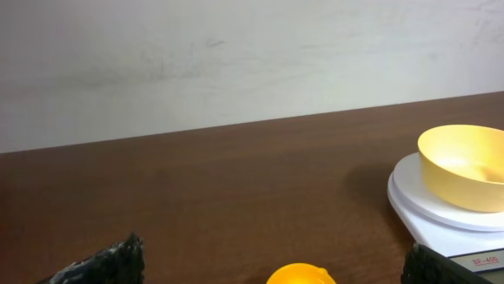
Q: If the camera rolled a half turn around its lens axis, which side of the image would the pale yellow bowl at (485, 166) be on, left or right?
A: Left
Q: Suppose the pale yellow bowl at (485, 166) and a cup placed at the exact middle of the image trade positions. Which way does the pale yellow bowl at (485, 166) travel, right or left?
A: Left
